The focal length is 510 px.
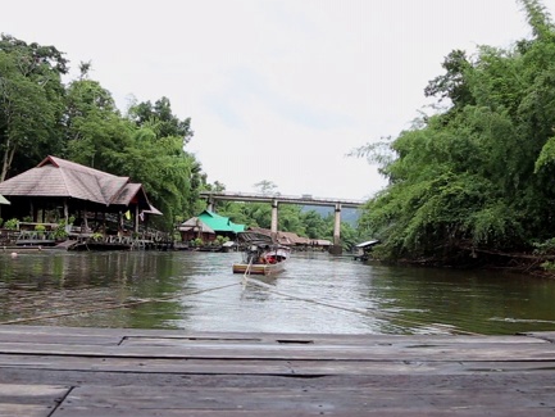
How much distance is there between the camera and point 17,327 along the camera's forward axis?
3.96m

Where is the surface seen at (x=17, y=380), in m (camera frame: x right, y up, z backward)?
(-1.26, -0.83, -2.47)

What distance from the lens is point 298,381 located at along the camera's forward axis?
266 centimetres

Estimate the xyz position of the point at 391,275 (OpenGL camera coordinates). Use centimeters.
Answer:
(445, -260, -2021)

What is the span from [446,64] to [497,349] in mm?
38405

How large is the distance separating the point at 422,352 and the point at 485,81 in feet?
74.2

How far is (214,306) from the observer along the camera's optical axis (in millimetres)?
9123

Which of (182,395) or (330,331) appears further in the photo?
(330,331)

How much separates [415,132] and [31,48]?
3680 centimetres

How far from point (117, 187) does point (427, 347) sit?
3267 cm

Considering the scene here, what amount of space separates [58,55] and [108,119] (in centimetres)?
1073

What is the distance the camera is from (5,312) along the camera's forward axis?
23.1 feet

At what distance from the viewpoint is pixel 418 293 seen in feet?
42.4

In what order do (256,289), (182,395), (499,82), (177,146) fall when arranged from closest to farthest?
(182,395)
(256,289)
(499,82)
(177,146)

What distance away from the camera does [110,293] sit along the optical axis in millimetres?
10174

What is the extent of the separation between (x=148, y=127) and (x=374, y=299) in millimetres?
39871

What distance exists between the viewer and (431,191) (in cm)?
2425

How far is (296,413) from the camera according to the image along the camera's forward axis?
2.18 meters

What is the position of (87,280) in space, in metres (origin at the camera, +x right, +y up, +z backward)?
(-4.62, -1.75, -12.42)

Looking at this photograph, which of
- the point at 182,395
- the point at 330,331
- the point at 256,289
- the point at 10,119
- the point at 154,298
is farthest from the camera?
the point at 10,119

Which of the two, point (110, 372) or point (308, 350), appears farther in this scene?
point (308, 350)

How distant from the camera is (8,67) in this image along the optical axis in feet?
122

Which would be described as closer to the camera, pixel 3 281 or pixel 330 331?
pixel 330 331
